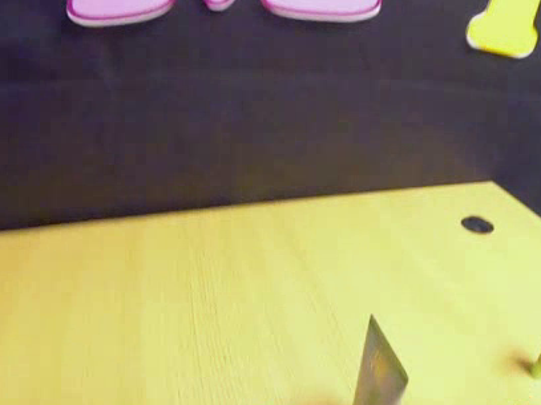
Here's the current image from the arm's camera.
> Estimate depth: the light wooden table seen at (149, 311). Round it.
46 centimetres
> Depth to the spot at pixel (172, 69), please. Round it.
49 centimetres
> What's the z-distance of the spot at pixel (392, 171) from the camera? Round it.
66 centimetres
